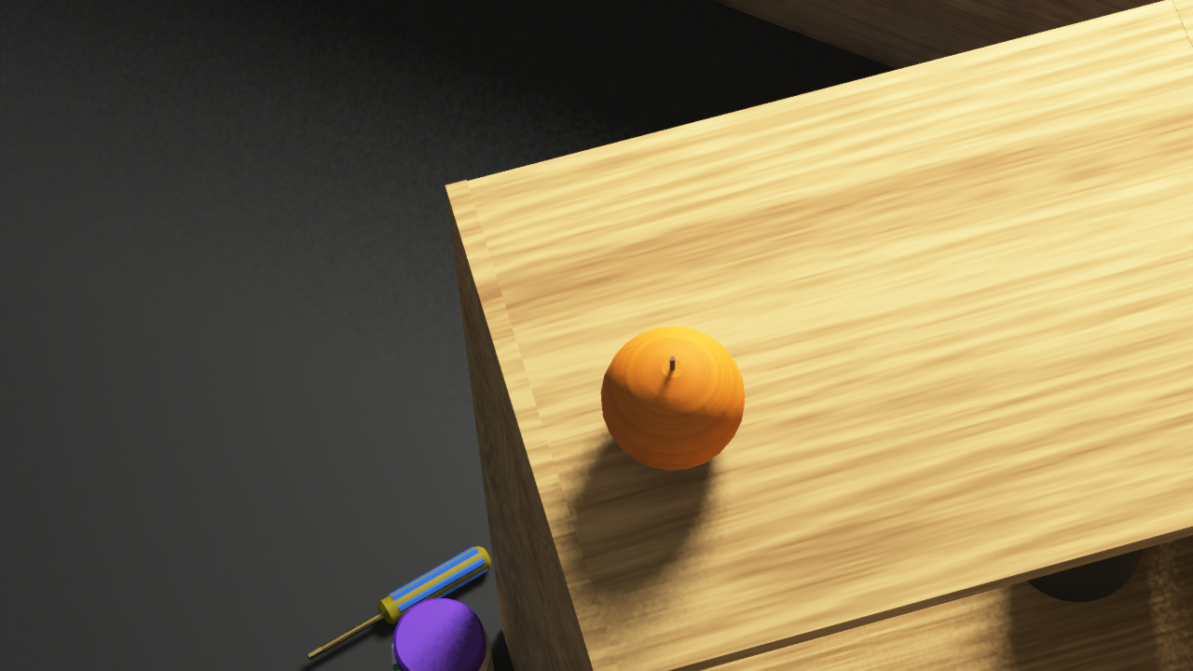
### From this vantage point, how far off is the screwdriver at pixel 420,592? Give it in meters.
2.26 metres

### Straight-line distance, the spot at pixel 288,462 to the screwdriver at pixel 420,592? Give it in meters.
0.14 metres

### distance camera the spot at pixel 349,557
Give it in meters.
2.29 metres

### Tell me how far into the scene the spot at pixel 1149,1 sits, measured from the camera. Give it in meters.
2.26 metres

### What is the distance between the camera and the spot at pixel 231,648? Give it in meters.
2.27 metres

